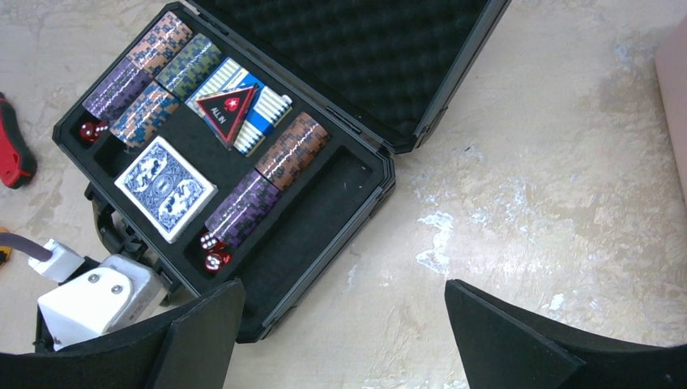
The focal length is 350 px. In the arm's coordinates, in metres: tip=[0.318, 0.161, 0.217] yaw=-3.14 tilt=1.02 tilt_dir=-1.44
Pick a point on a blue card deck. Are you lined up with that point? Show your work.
Blue card deck: pixel (160, 182)
Going straight down, the gripper lands at: (388, 291)
Gap right in the image ≈ -0.211 m
Gap up in the image ≈ 0.102 m
Image right, in the arm's axes = (cos(yaw), sin(yaw)) = (cos(-3.14), sin(-3.14)) = (-1.000, -0.002)
Image up, in the arm's axes = (-sin(yaw), cos(yaw)) = (0.002, -1.000)
Move = gap right × image right + gap up × image up = -0.211 × (-1.000, -0.002) + 0.102 × (0.002, -1.000) = (0.211, -0.102) m
New position = tip + move = (0.318, 0.161) + (0.211, -0.102) = (0.529, 0.059) m
Length of the move = √(0.211² + (-0.102)²) = 0.234 m
Lined up (within 0.02 m)? 0.234 ≥ 0.02, so no
